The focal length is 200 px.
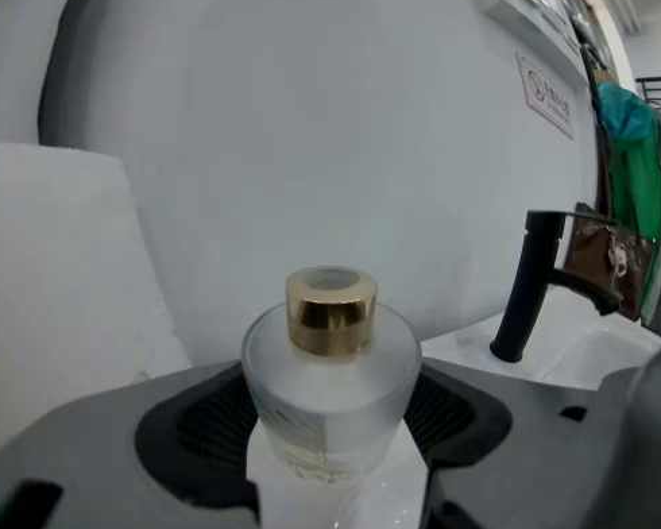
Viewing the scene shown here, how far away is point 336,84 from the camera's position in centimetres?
15.4

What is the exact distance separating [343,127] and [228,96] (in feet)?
0.351

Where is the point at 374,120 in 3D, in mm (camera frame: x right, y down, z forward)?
(43, -141, 173)

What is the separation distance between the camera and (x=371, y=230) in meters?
0.202

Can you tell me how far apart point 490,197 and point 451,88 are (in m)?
0.154

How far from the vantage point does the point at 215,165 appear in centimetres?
14.8

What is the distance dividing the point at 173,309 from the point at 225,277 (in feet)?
0.207

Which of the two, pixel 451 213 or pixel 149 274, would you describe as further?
pixel 451 213

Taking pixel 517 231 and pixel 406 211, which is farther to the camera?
pixel 517 231

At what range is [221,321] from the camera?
0.600 feet

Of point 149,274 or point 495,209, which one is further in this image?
point 495,209

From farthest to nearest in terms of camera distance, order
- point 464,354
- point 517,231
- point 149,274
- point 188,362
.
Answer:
point 517,231 > point 464,354 > point 188,362 > point 149,274

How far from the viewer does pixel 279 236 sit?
0.179 meters

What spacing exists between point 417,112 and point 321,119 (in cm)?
10.9

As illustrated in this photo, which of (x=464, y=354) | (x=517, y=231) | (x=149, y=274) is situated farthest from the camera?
(x=517, y=231)

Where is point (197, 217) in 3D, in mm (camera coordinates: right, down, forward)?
(-114, -40, 154)

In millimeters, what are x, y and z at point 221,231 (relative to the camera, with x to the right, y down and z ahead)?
(-94, -29, 163)

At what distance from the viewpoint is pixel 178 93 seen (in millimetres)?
119

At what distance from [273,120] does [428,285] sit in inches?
9.69

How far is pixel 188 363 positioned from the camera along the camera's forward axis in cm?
17.7

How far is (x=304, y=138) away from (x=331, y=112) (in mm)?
37

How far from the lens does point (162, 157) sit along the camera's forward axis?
13.1 cm

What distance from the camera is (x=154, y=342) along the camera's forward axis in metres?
0.134
